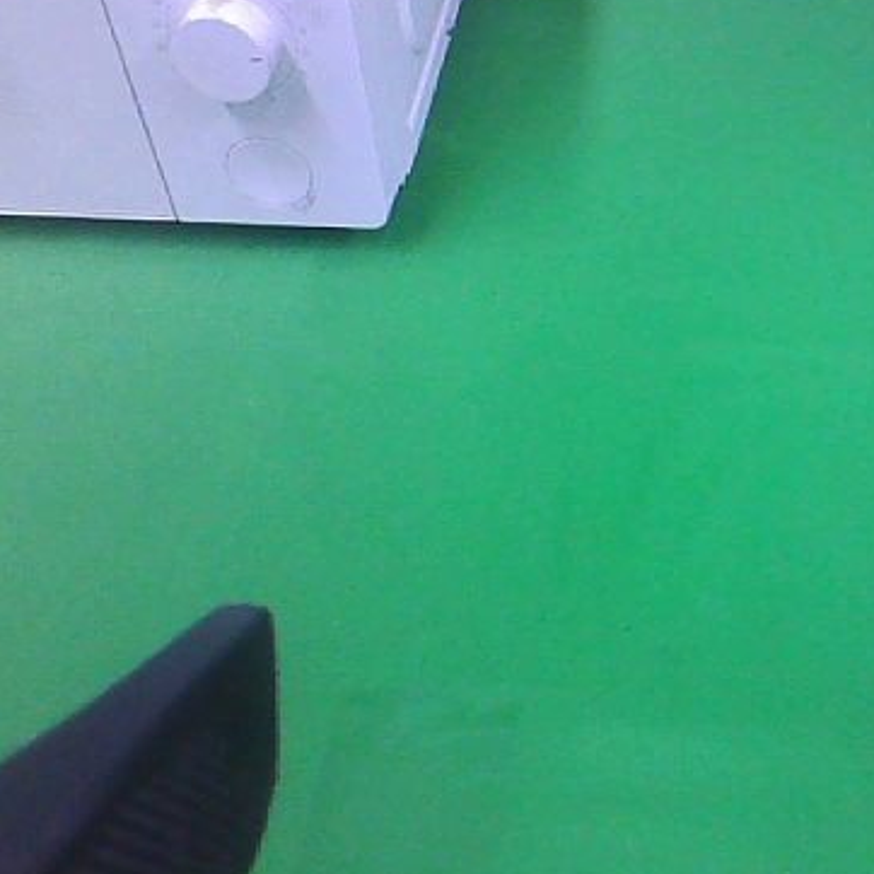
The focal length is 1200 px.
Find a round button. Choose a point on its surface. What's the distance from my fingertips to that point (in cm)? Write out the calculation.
Where the fingertips would meet: pixel (619, 698), depth ≈ 12.0 cm
Round button: pixel (225, 47), depth ≈ 43.9 cm
Forward = object depth - fingertip depth = 43.9 - 12.0 = 31.9 cm
Right of the fingertips ≈ -14.1 cm
Down from the fingertips ≈ -15.3 cm
Straight-line distance = √(forward² + right² + down²) = √(31.9² + (-14.1)² + (-15.3)²) = 38.1 cm
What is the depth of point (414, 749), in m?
0.377
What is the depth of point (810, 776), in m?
0.370
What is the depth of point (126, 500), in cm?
44.4
